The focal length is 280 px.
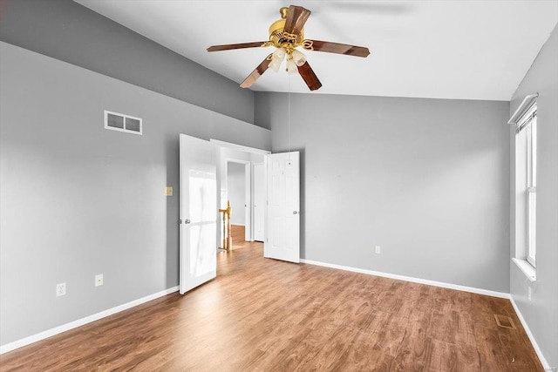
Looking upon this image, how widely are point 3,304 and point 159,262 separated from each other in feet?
4.87

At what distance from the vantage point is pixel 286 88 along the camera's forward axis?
527cm

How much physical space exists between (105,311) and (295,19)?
3.38 metres

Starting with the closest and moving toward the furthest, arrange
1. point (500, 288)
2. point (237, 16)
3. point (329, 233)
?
point (237, 16), point (500, 288), point (329, 233)

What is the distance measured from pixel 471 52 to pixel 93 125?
3.77m

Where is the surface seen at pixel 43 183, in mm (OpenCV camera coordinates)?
(-2187, -24, 2615)

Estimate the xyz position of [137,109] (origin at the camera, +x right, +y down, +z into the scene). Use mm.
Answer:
(-1707, -924, 3396)

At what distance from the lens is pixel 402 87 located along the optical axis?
151 inches

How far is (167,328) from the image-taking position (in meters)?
2.78

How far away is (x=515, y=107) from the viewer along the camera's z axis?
10.6 ft

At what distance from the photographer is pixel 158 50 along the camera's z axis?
13.5ft

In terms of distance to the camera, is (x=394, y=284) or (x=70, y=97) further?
(x=394, y=284)

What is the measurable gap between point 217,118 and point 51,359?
11.4 feet

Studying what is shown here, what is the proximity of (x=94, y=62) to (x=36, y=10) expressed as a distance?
2.16ft

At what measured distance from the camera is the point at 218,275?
4473 mm

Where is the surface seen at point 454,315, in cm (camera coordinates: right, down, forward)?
(193, 143, 311)

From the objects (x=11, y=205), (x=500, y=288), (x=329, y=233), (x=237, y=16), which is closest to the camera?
(x=11, y=205)

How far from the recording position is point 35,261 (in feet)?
8.34

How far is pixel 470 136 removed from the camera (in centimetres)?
384

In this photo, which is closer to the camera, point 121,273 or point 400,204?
point 121,273

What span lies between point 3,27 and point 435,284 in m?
5.92

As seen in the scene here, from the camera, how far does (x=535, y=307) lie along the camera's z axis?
8.01ft

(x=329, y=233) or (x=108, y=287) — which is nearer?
(x=108, y=287)
